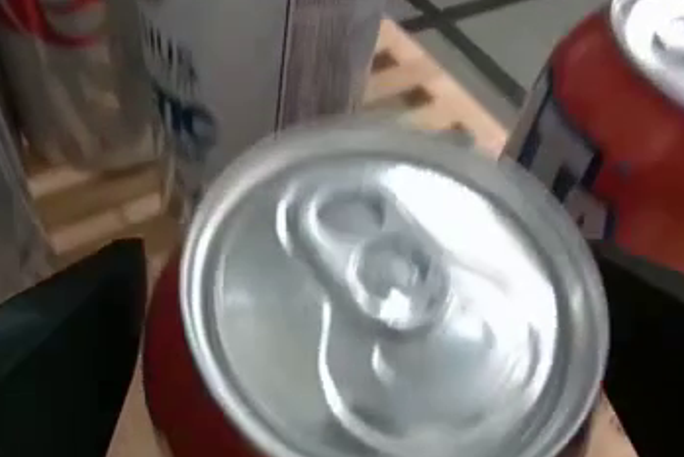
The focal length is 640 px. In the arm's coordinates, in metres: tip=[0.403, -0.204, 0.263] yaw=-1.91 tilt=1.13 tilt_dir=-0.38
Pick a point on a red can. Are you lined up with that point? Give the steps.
Red can: at (390, 287)
Where the gripper would land, going straight down: (374, 271)
Error right in the picture: about -0.004 m
Error up in the picture: about -0.022 m
Picture right, in the arm's axes = (cos(yaw), sin(yaw)) = (cos(-1.91), sin(-1.91)) = (-0.333, -0.943)
Picture up, in the arm's axes = (-sin(yaw), cos(yaw)) = (0.943, -0.333)
Move = error right * picture right + error up * picture up = -0.004 * (-0.333, -0.943) + (-0.022) * (0.943, -0.333) = (-0.019, 0.011) m
New position = tip + move = (0.403, -0.204) + (-0.019, 0.011) = (0.384, -0.193) m
Length of the move = sqrt((-0.019)^2 + 0.011^2) = 0.022 m
Lined up (within 0.02 m)? 0.022 >= 0.02, so no
